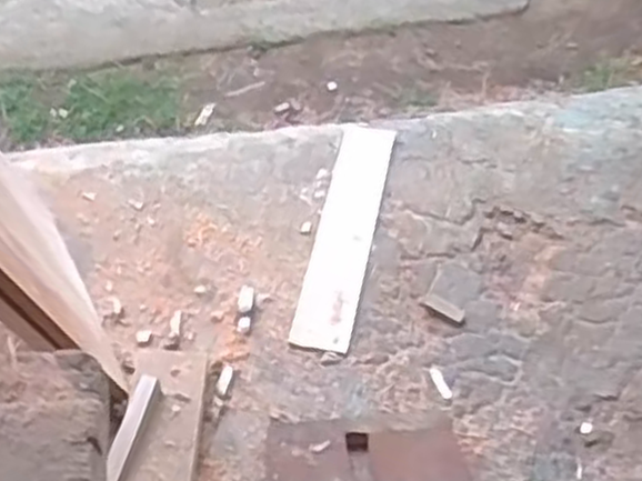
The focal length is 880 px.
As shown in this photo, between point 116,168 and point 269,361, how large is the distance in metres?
0.61

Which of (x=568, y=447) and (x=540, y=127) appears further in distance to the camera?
(x=540, y=127)

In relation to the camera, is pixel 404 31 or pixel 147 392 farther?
pixel 404 31

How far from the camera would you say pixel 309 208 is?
1816mm

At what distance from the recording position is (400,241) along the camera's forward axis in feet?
5.71

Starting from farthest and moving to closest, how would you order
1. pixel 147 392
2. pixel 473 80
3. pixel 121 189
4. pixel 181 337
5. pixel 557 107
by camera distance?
pixel 473 80 > pixel 557 107 > pixel 121 189 > pixel 181 337 > pixel 147 392

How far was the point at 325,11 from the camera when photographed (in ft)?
7.92

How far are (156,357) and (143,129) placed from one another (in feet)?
2.76

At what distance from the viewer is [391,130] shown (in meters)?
1.96

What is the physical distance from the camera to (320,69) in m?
2.29

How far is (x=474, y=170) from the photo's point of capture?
189.5 centimetres

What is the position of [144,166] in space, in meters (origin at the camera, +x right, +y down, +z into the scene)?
(-0.379, -0.160, 1.894)

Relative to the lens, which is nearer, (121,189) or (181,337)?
(181,337)

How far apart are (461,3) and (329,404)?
1.46m

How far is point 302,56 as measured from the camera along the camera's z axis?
2303 mm

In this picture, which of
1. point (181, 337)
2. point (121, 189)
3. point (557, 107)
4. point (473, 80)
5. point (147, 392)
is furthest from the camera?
point (473, 80)

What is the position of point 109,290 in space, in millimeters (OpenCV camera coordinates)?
(-399, 94, 1645)

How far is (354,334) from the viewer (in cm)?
158.6

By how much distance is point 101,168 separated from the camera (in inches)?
73.89

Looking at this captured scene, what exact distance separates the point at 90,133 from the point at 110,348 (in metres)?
0.81

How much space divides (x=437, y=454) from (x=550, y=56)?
4.377 ft

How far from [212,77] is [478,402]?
1.16 metres

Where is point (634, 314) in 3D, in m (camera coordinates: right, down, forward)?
(0.579, 0.138, 1.636)
